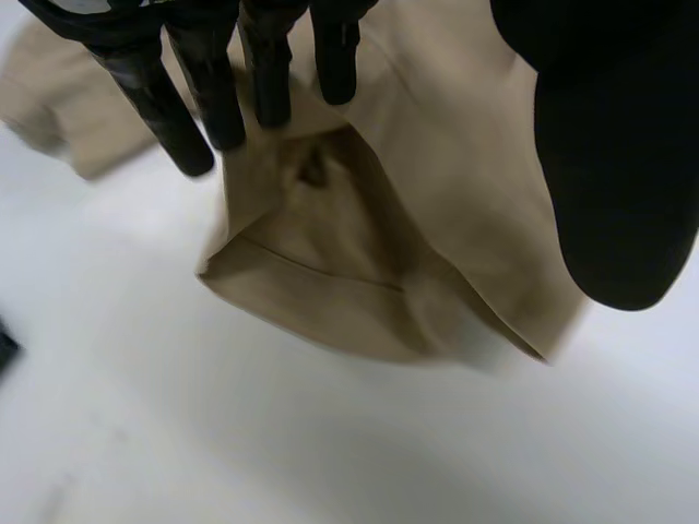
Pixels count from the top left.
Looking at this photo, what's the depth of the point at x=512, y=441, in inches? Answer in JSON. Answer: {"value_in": 8.4}
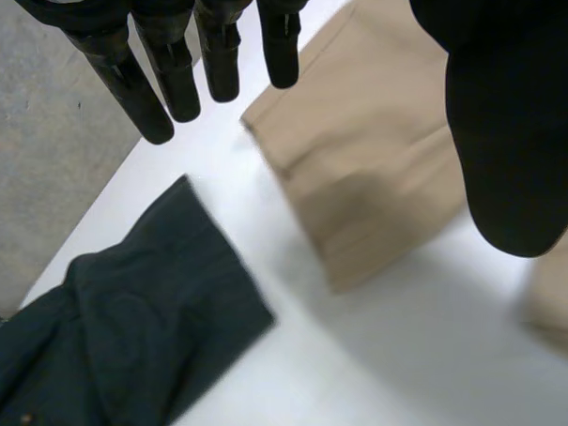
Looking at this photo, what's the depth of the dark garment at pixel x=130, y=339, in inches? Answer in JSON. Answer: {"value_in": 12.0}
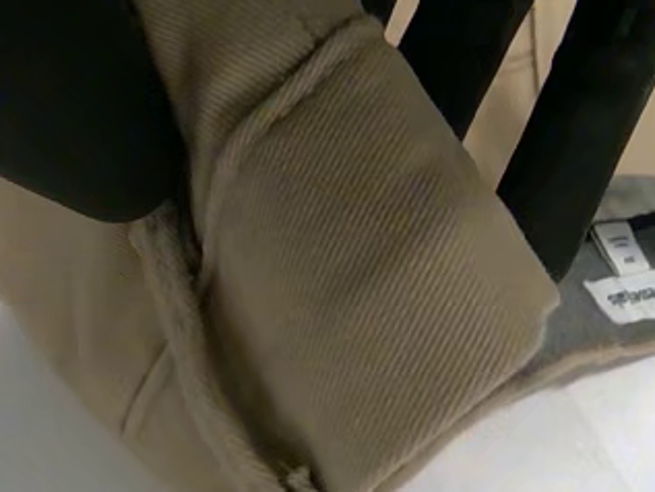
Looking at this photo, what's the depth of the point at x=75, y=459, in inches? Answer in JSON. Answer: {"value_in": 6.1}
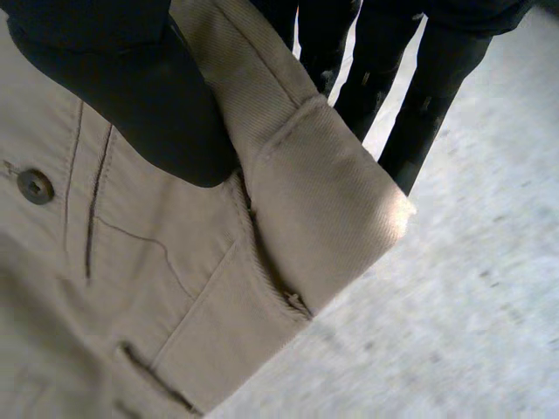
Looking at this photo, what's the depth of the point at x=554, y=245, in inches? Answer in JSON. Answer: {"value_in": 23.1}
